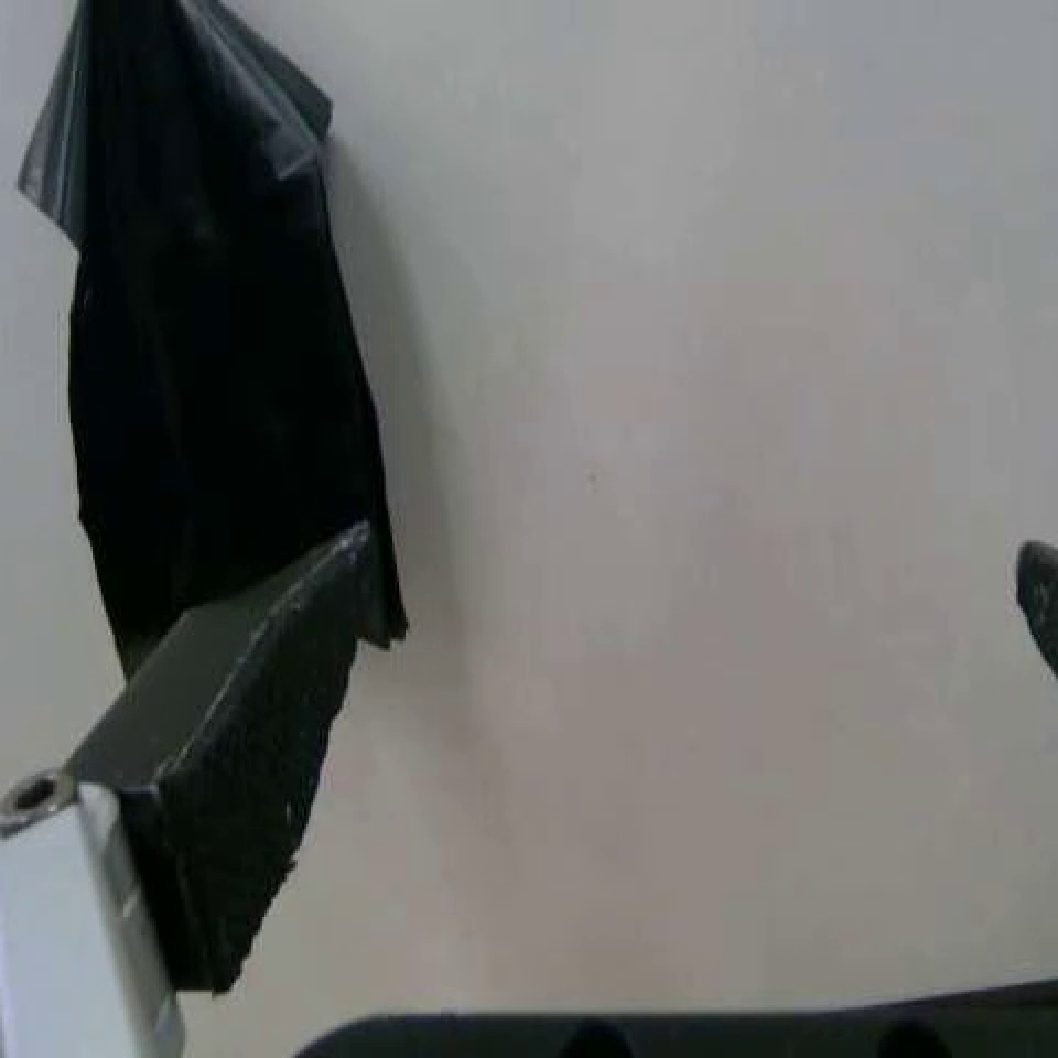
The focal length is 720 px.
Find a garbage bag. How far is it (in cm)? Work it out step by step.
Position in the image: (223, 417)
Opposite edges: (71, 346), (348, 305)
Span in pixels = √((348 - 71)² + (346 - 305)²) = 280 px
Actual span ≈ 17.1 cm
Distance = focal length · actual span / span in pixels = 720 · 17.1 / 280 = 44.0 cm
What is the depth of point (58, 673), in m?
0.59
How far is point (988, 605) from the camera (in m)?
0.51
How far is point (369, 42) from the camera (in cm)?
45.6
